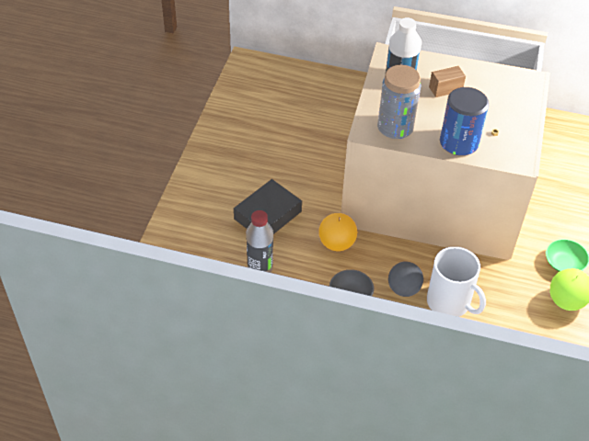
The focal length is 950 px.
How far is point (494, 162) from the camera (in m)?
1.736
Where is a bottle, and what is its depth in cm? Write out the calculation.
Position in the image: (404, 46)
Edge pixels: (390, 43), (420, 48)
Apparent span = √((420 - 390)² + (48 - 43)²) = 30 px
Actual span ≈ 5.7 cm
Distance from the camera = focal length · actual span / apparent span = 950 · 5.7 / 30 = 180.5 cm
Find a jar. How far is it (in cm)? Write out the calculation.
Position in the image: (398, 101)
Edge pixels: (394, 138), (404, 65)
Apparent span = √((404 - 394)² + (138 - 65)²) = 74 px
Actual span ≈ 13.8 cm
Distance from the camera = focal length · actual span / apparent span = 950 · 13.8 / 74 = 177.2 cm
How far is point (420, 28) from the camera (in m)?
2.039
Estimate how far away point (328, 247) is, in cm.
188.7
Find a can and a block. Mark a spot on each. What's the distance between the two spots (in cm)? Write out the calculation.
Can: at (464, 120), depth ≈ 167.2 cm
Block: at (446, 81), depth ≈ 181.6 cm
Offset across the image ≈ 9.1 cm
Depth offset = 181.6 - 167.2 = 14.4 cm
Straight-line distance = √(offset across the image² + depth offset²) = √(9.1² + 14.4²) = 17.0 cm
